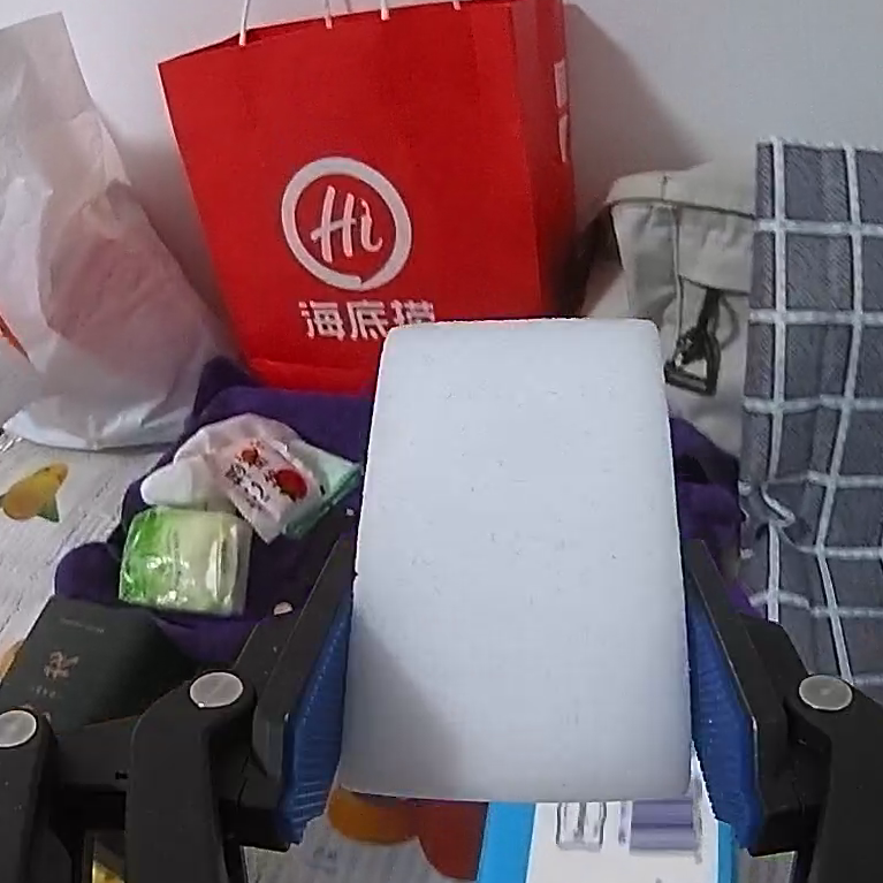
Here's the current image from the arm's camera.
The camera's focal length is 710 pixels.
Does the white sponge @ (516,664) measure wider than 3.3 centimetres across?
yes
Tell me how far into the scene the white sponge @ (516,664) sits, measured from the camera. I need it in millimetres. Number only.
95
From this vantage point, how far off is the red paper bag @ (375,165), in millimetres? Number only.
379
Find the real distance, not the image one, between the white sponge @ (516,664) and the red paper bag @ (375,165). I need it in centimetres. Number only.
33.5
